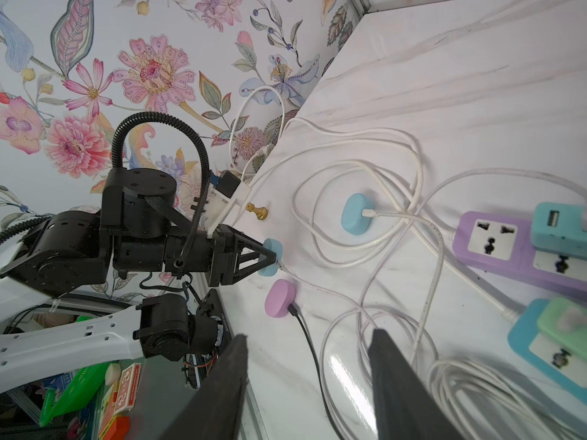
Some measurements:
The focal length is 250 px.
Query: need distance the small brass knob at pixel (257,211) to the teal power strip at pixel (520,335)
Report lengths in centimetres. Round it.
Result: Somewhere around 46 cm.
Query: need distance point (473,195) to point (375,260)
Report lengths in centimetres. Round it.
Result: Somewhere around 14 cm.
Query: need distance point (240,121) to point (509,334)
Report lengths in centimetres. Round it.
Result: Somewhere around 66 cm.
